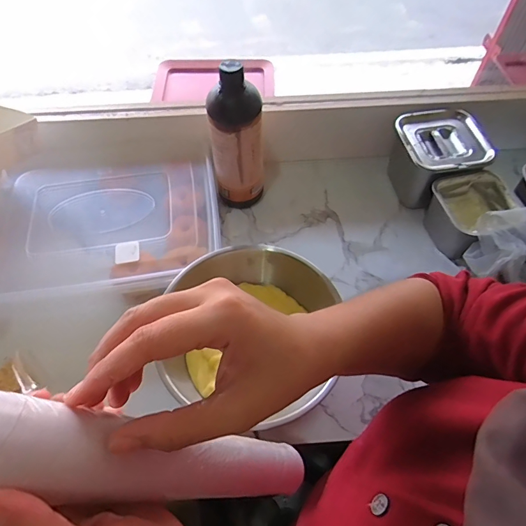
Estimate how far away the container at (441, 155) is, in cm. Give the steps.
Edges: (389, 156), (495, 156)
Real span ≈ 18.8 cm
Span in pixels = 495 − 389 = 106 px
Focal length ≈ 390 px
Distance = focal length × real span ÷ span in pixels = 390 × 18.8 ÷ 106 = 69.2 cm
